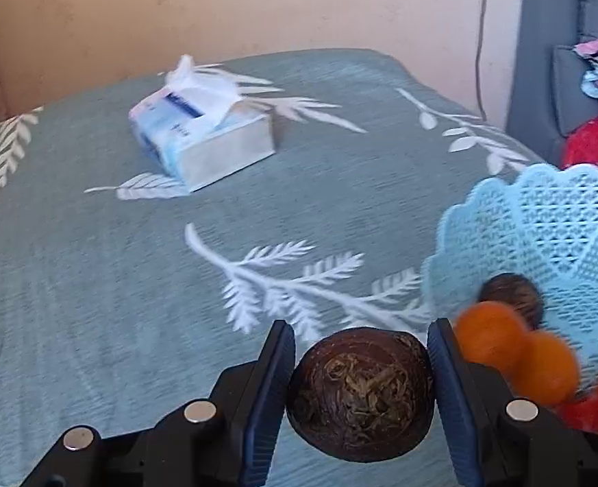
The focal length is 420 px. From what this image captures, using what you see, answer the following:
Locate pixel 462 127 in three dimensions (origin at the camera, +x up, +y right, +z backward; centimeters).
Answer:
(12.2, 17.0, -40.9)

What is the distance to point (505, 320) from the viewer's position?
0.561 feet

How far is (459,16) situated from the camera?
1.19 metres

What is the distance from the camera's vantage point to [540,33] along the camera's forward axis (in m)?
1.19

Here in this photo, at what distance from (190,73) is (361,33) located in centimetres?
93.3

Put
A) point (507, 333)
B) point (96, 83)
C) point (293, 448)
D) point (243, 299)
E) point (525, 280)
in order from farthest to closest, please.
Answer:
point (96, 83)
point (243, 299)
point (525, 280)
point (293, 448)
point (507, 333)

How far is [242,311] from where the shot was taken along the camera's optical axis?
0.844 ft

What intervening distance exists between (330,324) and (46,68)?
1.10 metres

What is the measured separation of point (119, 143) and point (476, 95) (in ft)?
4.53

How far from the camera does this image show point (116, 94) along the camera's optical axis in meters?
0.47

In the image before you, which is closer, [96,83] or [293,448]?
[293,448]

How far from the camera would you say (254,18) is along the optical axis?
103.2cm

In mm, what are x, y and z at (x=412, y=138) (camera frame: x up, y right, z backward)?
(102, 109, -394)

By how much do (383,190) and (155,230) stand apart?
184mm

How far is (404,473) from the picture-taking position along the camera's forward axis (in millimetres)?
175

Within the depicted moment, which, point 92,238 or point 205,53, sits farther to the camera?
point 205,53

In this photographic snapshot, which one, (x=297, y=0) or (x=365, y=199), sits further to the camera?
(x=297, y=0)

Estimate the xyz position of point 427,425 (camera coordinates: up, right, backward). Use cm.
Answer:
(-5.0, 3.4, -10.4)

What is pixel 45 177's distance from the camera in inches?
15.14

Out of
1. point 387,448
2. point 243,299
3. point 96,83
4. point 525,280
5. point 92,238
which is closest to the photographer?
point 387,448

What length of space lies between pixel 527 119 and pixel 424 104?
123.0 centimetres

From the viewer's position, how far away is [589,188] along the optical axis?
9.39 inches

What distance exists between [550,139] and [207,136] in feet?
4.71
